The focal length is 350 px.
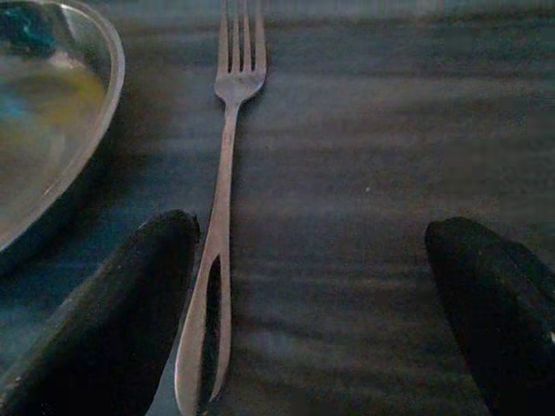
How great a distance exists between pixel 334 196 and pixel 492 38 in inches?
3.81

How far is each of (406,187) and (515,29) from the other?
8.9 centimetres

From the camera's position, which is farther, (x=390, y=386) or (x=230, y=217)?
(x=230, y=217)

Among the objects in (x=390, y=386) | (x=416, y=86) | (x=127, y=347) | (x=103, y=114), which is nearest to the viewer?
(x=127, y=347)

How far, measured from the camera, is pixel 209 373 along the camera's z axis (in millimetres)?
93

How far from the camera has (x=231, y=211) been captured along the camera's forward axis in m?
0.12

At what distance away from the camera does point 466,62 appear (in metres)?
0.14

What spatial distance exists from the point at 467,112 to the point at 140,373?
128 mm

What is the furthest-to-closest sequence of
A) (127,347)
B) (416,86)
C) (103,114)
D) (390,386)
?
(416,86), (103,114), (390,386), (127,347)

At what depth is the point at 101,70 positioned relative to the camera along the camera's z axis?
0.14 m

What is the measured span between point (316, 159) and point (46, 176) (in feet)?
0.33

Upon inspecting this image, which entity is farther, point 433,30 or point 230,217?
point 433,30

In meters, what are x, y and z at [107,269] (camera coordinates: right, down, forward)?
(-0.032, 0.013, 0.068)

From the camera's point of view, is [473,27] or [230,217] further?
[473,27]

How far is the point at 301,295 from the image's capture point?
0.10 meters

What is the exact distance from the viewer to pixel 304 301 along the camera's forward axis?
10.0 cm

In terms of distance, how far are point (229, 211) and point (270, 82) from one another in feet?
0.20

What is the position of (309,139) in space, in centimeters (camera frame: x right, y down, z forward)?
(1.2, -2.2, 12.6)

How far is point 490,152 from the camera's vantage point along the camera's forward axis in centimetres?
11.6

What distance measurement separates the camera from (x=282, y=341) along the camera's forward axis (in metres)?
0.10

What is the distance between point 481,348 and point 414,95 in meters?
0.09

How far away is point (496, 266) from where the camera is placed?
6.9cm

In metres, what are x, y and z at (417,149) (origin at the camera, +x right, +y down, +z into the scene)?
(0.048, -0.018, 0.119)
